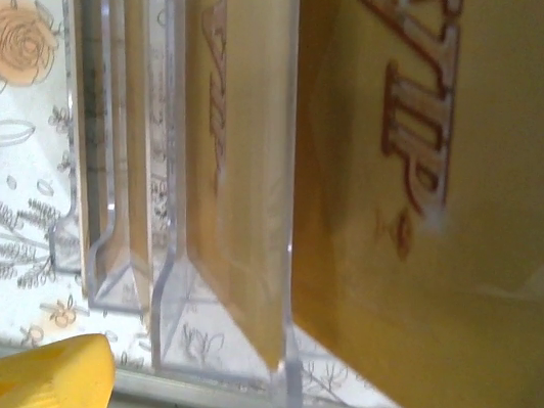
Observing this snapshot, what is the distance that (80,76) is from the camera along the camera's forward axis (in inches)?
5.40

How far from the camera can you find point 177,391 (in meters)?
0.150

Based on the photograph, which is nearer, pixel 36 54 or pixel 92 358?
pixel 92 358

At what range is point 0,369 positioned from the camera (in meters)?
0.075

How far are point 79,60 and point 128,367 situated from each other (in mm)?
113

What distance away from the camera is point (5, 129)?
5.66 inches

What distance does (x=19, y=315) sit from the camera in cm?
15.4

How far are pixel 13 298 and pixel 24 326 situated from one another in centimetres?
1.2

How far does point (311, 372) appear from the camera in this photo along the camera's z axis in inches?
5.65

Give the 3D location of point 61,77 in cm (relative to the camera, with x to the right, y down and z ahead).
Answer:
(-7.3, -4.4, 13.8)

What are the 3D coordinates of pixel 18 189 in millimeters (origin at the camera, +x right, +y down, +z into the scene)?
(-93, -5, 147)

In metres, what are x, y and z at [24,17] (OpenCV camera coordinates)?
(-0.086, -0.064, 0.137)

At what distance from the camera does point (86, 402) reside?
0.083 metres

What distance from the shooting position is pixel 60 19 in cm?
13.6

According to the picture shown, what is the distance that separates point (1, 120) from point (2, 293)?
6.6 centimetres

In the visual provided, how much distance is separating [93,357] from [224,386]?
0.240 ft

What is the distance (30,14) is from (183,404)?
15.0cm

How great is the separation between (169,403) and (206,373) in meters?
0.020

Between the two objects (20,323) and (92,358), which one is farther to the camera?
(20,323)

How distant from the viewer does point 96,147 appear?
140 mm
